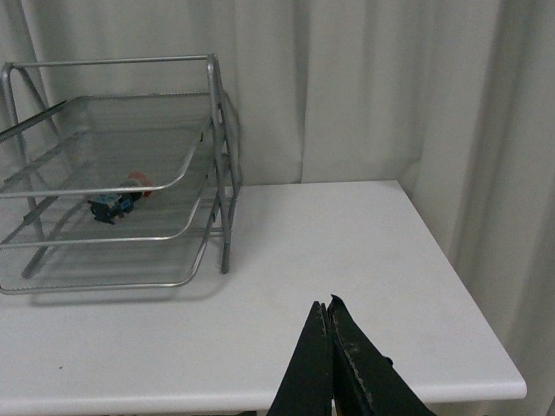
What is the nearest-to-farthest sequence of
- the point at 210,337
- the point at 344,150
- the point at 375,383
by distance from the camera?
the point at 375,383 < the point at 210,337 < the point at 344,150

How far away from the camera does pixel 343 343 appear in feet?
0.263

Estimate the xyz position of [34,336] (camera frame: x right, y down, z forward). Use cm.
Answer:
(-28.4, 15.0, 45.7)

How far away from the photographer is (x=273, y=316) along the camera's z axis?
480 millimetres

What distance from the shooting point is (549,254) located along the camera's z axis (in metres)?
0.767

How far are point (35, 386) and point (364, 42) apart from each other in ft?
2.101

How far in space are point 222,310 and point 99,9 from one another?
0.485 meters

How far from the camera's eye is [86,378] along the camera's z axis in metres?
0.405

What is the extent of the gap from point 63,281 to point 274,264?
0.294 metres

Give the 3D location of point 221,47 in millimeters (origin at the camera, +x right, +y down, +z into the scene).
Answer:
(-90, -257, 644)

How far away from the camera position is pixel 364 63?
66.2 centimetres

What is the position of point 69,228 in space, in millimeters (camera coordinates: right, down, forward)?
(-321, 32, 610)

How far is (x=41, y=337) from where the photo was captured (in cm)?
45.7

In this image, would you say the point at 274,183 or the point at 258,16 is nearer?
the point at 258,16

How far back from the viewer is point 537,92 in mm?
619

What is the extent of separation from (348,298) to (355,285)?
1.17 inches

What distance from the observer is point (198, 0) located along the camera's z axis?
0.608m

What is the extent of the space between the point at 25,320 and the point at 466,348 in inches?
20.41

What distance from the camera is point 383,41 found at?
0.641 metres

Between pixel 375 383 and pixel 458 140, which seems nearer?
pixel 375 383

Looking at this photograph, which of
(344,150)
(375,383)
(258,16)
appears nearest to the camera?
(375,383)

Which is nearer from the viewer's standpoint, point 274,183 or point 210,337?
point 210,337

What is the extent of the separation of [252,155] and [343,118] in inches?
7.08
